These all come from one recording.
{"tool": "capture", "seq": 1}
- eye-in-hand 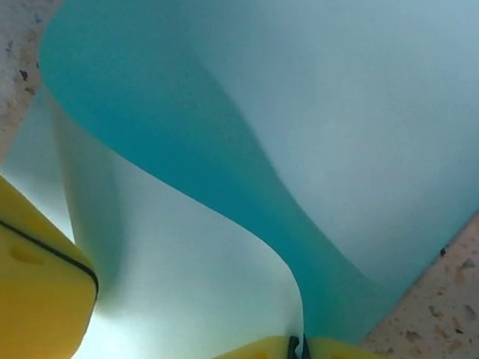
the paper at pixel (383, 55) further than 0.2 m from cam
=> No.
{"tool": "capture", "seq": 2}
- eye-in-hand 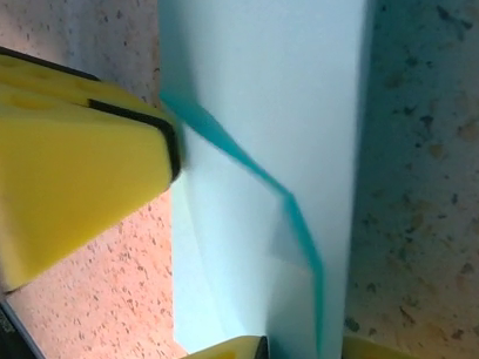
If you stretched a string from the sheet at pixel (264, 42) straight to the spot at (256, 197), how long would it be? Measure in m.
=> 0.033
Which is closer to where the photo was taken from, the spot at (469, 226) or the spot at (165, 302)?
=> spot at (469, 226)
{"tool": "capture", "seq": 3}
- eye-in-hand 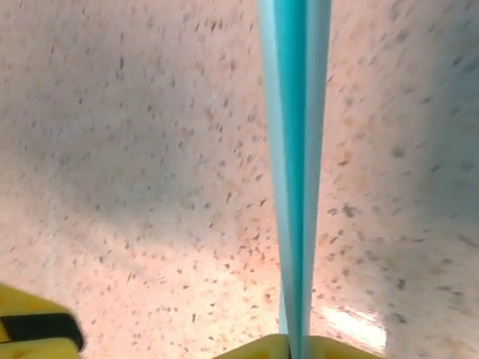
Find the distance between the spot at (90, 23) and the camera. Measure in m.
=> 0.240
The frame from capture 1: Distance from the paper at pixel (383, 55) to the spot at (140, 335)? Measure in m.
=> 0.085
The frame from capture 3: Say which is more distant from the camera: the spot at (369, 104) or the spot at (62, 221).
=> spot at (62, 221)
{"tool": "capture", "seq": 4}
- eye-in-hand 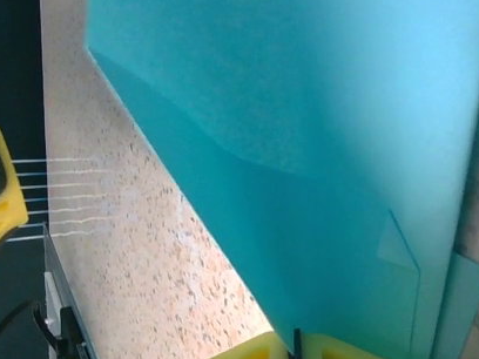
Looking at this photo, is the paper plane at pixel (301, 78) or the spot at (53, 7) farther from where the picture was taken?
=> spot at (53, 7)
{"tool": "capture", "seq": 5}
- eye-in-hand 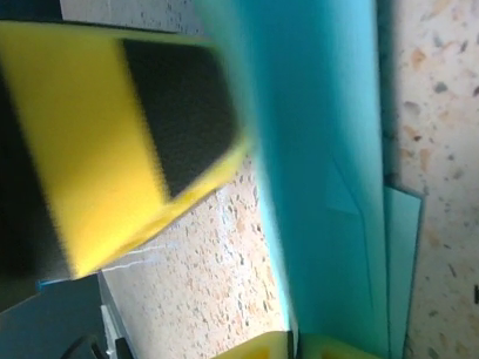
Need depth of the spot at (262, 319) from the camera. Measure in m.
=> 0.133
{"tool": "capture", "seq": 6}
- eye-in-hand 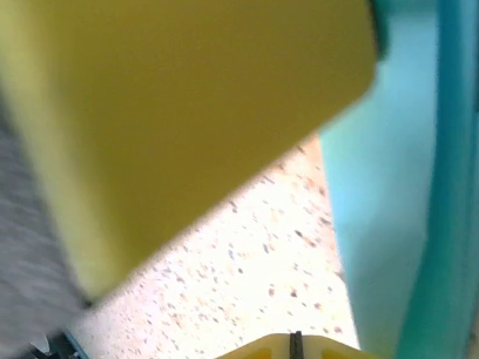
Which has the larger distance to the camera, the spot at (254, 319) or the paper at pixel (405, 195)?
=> spot at (254, 319)
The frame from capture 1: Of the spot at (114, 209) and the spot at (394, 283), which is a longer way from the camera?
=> spot at (114, 209)
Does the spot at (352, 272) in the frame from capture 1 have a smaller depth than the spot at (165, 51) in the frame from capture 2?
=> Yes.
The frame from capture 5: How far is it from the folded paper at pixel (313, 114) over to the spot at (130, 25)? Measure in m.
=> 0.176
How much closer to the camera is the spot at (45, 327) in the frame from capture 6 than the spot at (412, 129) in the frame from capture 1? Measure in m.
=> 0.039
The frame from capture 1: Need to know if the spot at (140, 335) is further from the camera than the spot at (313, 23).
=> Yes.
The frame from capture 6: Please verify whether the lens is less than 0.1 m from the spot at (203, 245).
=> No.
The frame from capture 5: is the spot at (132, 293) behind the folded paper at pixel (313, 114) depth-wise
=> Yes.
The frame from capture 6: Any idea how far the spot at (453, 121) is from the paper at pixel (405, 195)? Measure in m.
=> 0.018
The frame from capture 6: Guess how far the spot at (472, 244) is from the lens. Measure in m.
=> 0.077
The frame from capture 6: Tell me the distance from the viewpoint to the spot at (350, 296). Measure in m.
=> 0.107
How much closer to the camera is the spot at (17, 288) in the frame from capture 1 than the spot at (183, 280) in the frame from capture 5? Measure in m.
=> 0.152
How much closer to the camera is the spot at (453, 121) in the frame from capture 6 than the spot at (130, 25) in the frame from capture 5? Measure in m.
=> 0.159
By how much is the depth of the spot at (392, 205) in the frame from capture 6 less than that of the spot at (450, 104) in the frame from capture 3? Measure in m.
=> 0.036
